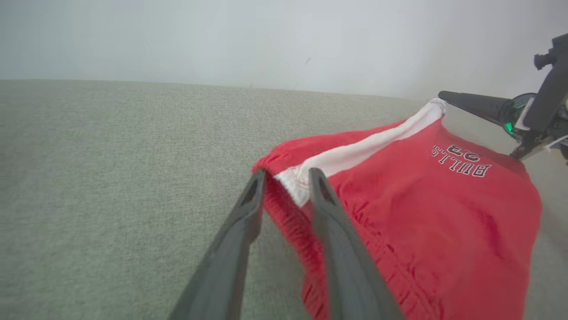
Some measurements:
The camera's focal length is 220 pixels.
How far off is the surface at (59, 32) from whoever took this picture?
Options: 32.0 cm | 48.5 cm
32.0 cm
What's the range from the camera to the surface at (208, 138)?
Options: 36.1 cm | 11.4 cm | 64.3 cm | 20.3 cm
20.3 cm
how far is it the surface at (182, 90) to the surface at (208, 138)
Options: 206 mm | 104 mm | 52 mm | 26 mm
104 mm
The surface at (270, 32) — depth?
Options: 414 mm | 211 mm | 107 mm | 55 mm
414 mm
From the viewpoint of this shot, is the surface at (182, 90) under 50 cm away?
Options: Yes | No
Yes
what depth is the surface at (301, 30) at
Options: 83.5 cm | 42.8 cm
42.8 cm
